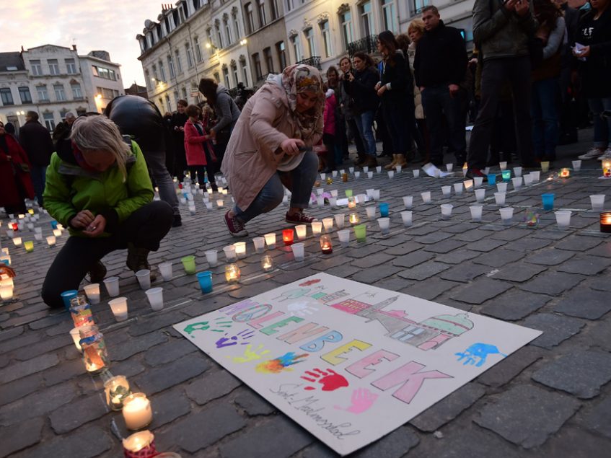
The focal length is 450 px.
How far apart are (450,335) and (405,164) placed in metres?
6.93

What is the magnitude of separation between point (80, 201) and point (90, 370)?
1.66m

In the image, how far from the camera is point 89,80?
5933cm

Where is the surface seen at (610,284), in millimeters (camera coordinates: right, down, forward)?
(1620, 295, 2425)

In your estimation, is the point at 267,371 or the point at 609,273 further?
the point at 609,273

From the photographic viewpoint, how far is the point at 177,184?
1297 cm

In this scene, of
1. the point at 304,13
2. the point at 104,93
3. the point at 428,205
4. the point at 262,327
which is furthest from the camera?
the point at 104,93

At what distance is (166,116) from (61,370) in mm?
10574

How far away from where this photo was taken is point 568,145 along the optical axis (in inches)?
312

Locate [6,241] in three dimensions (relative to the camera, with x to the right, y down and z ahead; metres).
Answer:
(-4.95, 0.20, 7.20)

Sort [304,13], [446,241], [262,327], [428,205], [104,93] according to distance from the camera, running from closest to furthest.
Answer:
1. [262,327]
2. [446,241]
3. [428,205]
4. [304,13]
5. [104,93]

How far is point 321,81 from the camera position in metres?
4.38

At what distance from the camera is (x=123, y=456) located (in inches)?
62.6

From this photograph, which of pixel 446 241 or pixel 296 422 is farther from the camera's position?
pixel 446 241

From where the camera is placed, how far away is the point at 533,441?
1427mm

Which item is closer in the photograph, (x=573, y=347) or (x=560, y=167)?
(x=573, y=347)

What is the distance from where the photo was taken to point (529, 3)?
5.37m

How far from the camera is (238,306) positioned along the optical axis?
2833 mm

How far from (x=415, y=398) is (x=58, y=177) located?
302 centimetres

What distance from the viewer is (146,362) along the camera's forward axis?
2.26m

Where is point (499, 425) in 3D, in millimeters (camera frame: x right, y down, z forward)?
(649, 658, 1517)

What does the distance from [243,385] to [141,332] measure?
3.25 feet

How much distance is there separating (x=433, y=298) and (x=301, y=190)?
2629 millimetres
